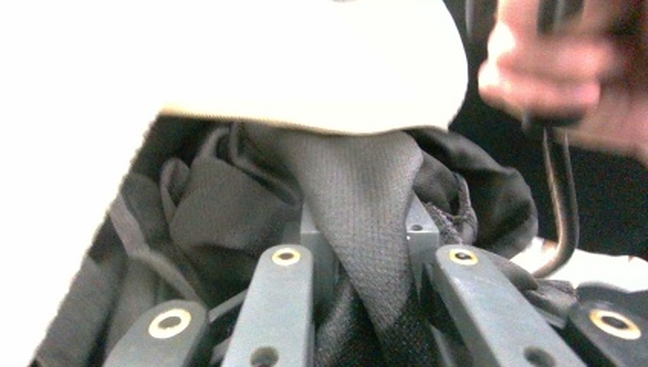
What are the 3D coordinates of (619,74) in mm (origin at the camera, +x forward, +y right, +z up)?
(138, 124, 46)

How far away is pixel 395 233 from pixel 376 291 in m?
0.01

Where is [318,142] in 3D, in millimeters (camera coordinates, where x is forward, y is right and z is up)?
(97, -2, 12)

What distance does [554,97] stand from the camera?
5.73 inches

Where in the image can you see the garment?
(213, 222)

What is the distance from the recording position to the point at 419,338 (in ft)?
0.24

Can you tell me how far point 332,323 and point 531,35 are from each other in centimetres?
13.4

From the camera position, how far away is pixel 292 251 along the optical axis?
2.97 inches

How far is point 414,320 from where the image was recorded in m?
0.07

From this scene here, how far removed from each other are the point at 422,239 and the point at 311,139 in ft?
0.14

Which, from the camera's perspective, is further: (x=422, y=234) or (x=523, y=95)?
(x=523, y=95)

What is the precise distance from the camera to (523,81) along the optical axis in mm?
150

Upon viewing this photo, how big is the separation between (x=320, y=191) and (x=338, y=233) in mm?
13

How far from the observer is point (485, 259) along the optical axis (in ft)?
0.23

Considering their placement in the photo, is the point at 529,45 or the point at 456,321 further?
the point at 529,45

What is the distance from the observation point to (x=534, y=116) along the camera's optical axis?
0.15 metres

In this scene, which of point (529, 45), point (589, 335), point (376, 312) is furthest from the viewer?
point (529, 45)

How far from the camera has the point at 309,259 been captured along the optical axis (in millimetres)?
73
